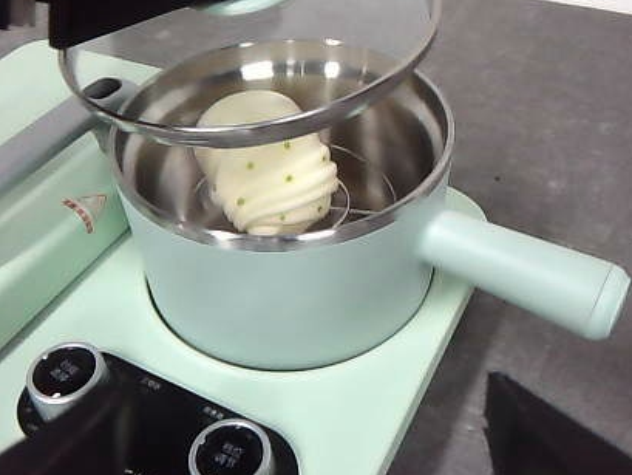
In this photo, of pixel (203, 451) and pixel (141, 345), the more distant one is pixel (141, 345).
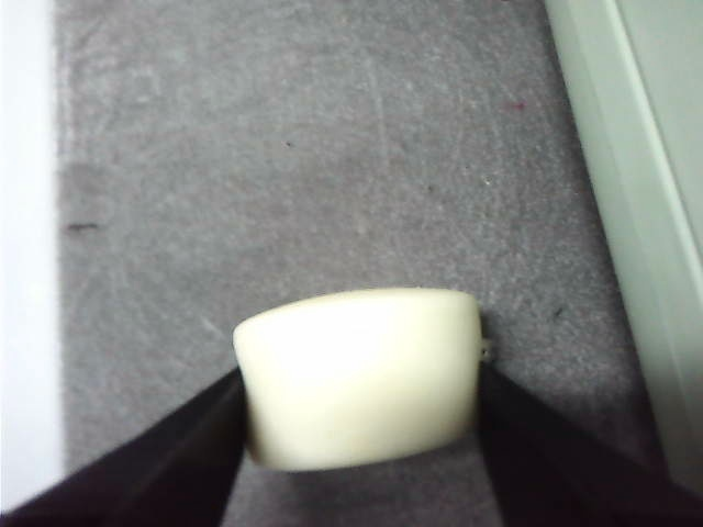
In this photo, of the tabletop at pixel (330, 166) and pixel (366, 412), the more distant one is the tabletop at pixel (330, 166).
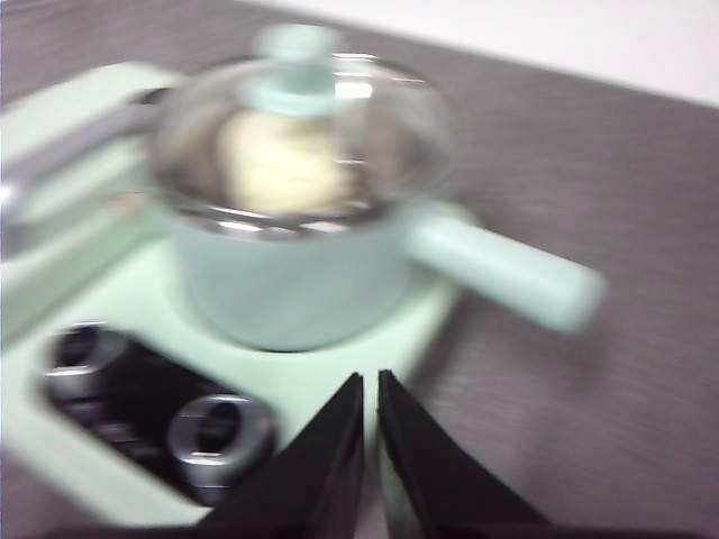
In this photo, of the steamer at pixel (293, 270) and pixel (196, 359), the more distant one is pixel (196, 359).
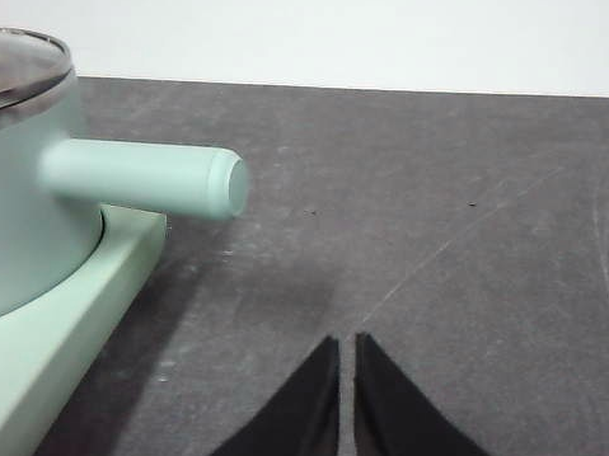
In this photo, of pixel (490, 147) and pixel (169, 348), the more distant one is pixel (490, 147).
